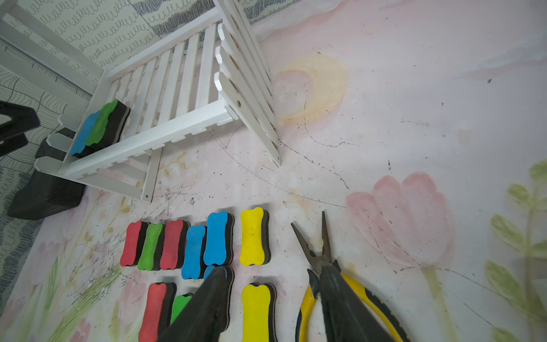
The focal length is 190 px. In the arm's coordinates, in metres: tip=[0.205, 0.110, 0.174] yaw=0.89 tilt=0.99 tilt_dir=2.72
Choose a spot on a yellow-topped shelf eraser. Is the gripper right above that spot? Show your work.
Yellow-topped shelf eraser: at (255, 248)
Spot straight below the gripper: (322, 275)
Error right in the picture ≈ -0.081 m
Error up in the picture ≈ 0.030 m
Picture right, in the arm's axes = (cos(yaw), sin(yaw)) = (cos(0.89), sin(0.89)) = (0.629, 0.777)
Picture up, in the arm's axes = (-sin(yaw), cos(yaw)) = (-0.777, 0.629)
Move = error right · picture right + error up · picture up = -0.081 · (0.629, 0.777) + 0.030 · (-0.777, 0.629) = (-0.074, -0.044) m
New position = tip + move = (0.205, 0.110) + (-0.074, -0.044) = (0.131, 0.066) m
Length of the move = √((-0.074)² + (-0.044)²) = 0.086 m
Lined up (within 0.02 m)? 0.086 ≥ 0.02, so no
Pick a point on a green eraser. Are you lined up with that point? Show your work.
Green eraser: at (151, 255)
Spot straight below the gripper: (322, 275)
Error right in the picture ≈ -0.274 m
Error up in the picture ≈ 0.025 m
Picture right, in the arm's axes = (cos(yaw), sin(yaw)) = (cos(0.89), sin(0.89)) = (0.629, 0.777)
Picture up, in the arm's axes = (-sin(yaw), cos(yaw)) = (-0.777, 0.629)
Move = error right · picture right + error up · picture up = -0.274 · (0.629, 0.777) + 0.025 · (-0.777, 0.629) = (-0.192, -0.197) m
New position = tip + move = (0.205, 0.110) + (-0.192, -0.197) = (0.013, -0.087) m
Length of the move = √((-0.192)² + (-0.197)²) = 0.275 m
Lined up (within 0.02 m)? 0.275 ≥ 0.02, so no
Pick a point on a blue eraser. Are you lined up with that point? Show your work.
Blue eraser: at (192, 266)
Spot straight below the gripper: (322, 275)
Error right in the picture ≈ -0.185 m
Error up in the picture ≈ 0.010 m
Picture right, in the arm's axes = (cos(yaw), sin(yaw)) = (cos(0.89), sin(0.89)) = (0.629, 0.777)
Picture up, in the arm's axes = (-sin(yaw), cos(yaw)) = (-0.777, 0.629)
Move = error right · picture right + error up · picture up = -0.185 · (0.629, 0.777) + 0.010 · (-0.777, 0.629) = (-0.124, -0.137) m
New position = tip + move = (0.205, 0.110) + (-0.124, -0.137) = (0.081, -0.027) m
Length of the move = √((-0.124)² + (-0.137)²) = 0.185 m
Lined up (within 0.02 m)? 0.185 ≥ 0.02, so no
